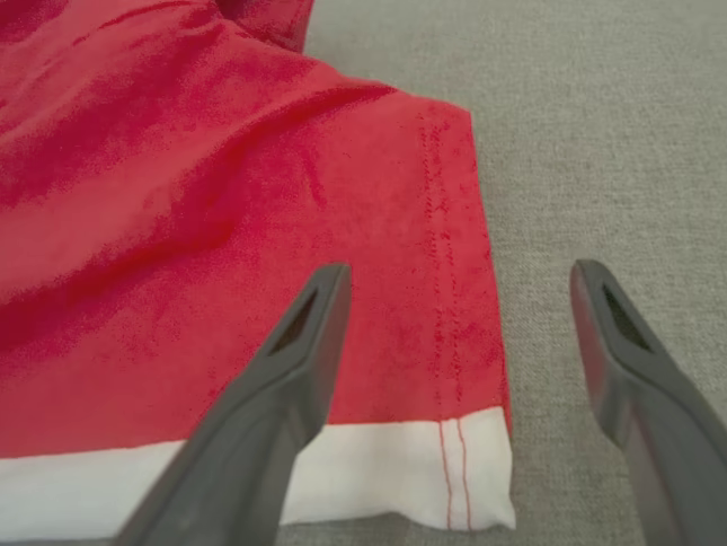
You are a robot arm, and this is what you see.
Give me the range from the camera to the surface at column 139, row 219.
Maybe 192 mm.
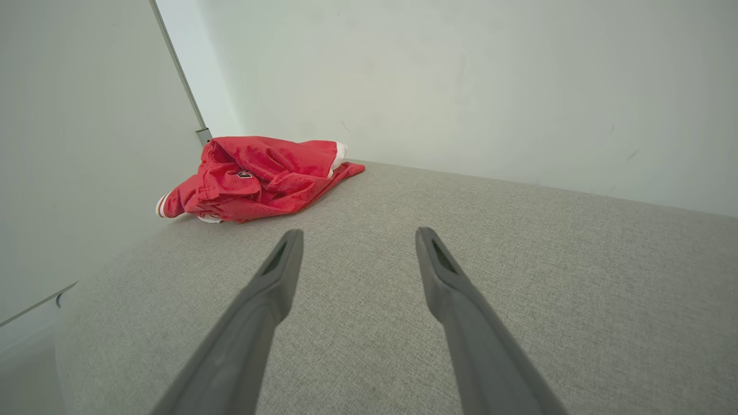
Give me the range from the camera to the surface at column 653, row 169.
Maybe 398 mm.
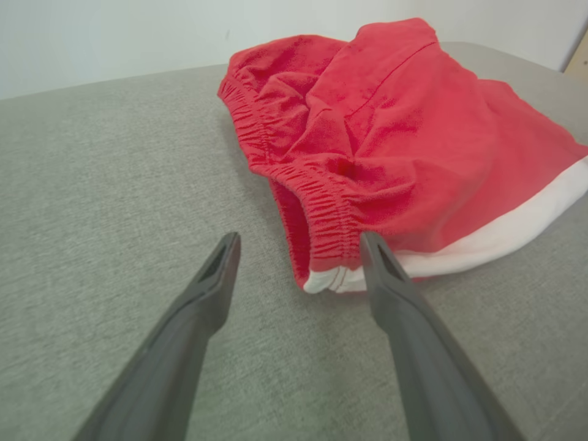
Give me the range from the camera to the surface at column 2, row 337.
Maybe 125 mm.
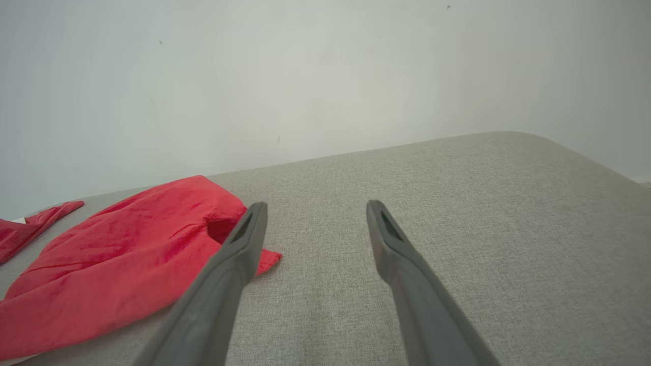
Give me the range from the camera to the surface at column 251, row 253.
Maybe 87 mm.
